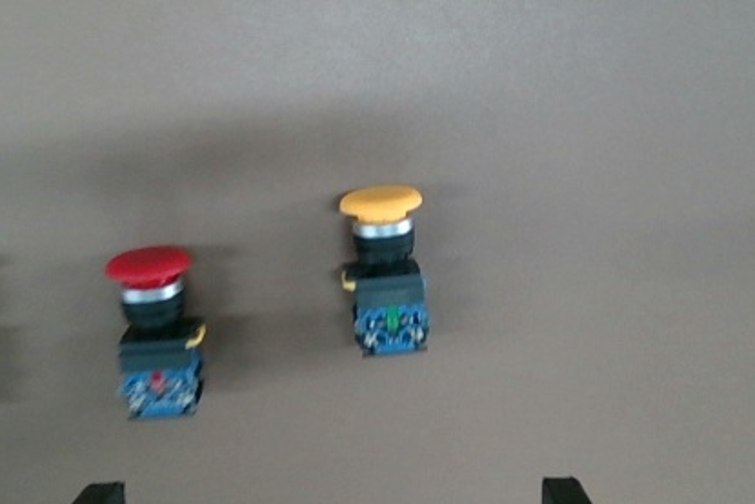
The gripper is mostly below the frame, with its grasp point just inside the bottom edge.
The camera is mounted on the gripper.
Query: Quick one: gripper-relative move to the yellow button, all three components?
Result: Right by 1 centimetre / up by 2 centimetres / forward by 18 centimetres
